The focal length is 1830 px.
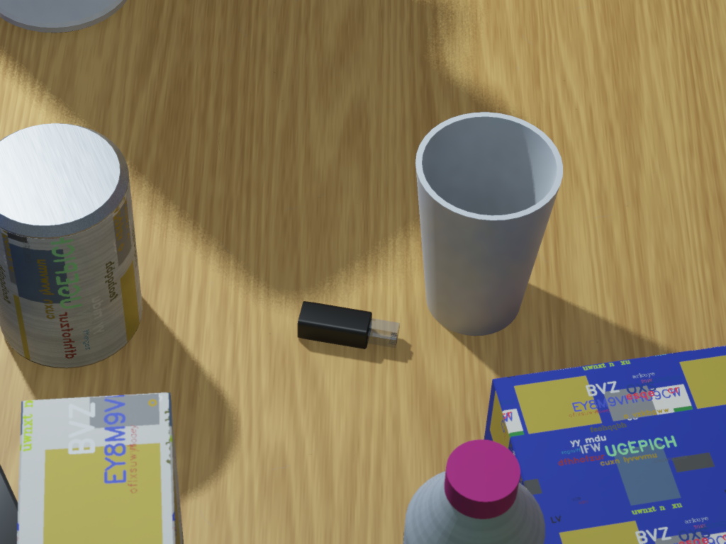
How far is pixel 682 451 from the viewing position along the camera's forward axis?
2.783ft

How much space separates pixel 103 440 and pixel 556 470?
229 millimetres

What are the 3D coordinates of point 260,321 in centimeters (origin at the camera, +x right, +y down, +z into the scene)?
(-5.4, 2.6, 95.9)

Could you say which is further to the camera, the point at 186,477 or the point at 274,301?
the point at 274,301

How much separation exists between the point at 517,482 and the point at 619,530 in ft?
0.343

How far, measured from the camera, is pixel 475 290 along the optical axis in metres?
0.921

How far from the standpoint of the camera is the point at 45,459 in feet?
2.324

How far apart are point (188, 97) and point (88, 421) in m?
0.378

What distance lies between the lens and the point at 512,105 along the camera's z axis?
106.6 centimetres

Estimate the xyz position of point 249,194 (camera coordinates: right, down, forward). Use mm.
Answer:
(-63, -43, 1016)

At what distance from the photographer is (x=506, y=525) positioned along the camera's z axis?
2.450 ft

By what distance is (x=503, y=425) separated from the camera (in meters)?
0.863

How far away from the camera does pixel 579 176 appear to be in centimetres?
103.1

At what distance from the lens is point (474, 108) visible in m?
1.063

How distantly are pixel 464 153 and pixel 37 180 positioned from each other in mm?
215

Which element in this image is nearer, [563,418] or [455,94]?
[563,418]
